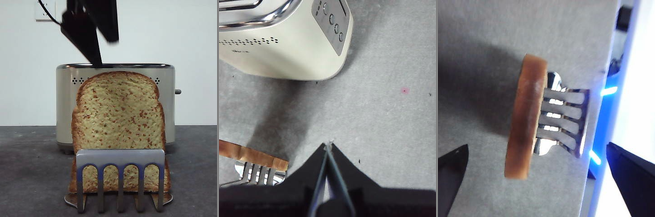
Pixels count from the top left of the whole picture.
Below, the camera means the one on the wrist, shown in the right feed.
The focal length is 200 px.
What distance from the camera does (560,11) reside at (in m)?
0.285

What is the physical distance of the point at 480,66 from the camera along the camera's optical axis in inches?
10.74

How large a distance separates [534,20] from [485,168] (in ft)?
0.701

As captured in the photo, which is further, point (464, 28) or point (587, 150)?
point (587, 150)

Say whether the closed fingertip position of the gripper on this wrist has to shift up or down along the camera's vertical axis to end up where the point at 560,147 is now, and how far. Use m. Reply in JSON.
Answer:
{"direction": "down", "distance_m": 0.027}

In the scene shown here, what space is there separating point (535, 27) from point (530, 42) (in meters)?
0.021

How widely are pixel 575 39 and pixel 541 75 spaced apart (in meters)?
0.162

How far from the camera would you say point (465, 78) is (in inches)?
10.67

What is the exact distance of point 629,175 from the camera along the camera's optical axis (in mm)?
98

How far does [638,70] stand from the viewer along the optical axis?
305 millimetres

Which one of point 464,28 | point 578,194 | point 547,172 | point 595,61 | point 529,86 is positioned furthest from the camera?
point 595,61

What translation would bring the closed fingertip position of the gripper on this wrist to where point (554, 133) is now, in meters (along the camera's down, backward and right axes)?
(0.006, -0.169, 0.016)

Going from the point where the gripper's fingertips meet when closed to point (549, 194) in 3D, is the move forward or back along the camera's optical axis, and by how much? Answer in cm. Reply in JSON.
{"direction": "back", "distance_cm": 3.6}

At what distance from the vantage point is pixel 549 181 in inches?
3.39

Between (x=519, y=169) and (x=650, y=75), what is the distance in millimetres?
279

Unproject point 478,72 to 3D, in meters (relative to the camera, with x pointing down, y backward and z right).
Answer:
(-0.048, -0.273, -0.091)

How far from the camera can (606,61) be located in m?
0.297

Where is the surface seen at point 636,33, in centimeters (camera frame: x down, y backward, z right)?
(-10.8, -30.2, 12.9)

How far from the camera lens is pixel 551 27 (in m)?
0.284

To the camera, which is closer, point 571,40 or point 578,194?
point 578,194

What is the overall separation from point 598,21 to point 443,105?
242 mm

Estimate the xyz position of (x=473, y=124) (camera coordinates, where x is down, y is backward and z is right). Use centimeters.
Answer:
(2.1, -27.5, -10.0)

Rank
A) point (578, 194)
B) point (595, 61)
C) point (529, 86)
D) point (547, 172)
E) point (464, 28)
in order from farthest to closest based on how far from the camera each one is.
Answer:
point (595, 61) > point (464, 28) > point (529, 86) > point (547, 172) > point (578, 194)

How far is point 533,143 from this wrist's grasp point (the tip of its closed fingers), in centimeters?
3.3

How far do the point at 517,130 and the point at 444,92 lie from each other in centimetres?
17.2

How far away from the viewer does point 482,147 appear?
278 mm

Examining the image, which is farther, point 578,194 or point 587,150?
point 587,150
